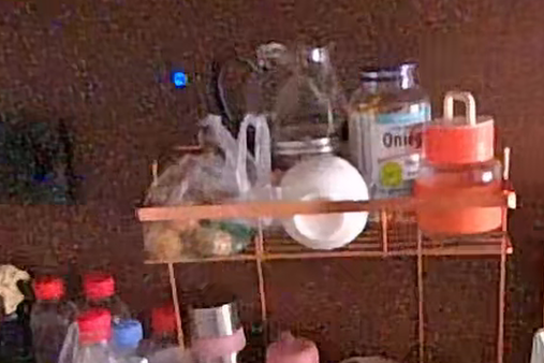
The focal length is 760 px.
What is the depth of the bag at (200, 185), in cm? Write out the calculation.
Endpoints: (209, 113), (209, 257)
Real size ≈ 13.8 cm
Apparent size = 257 - 113 = 144 px
Depth = focal length · real size / apparent size = 760 · 13.8 / 144 = 72.8 cm
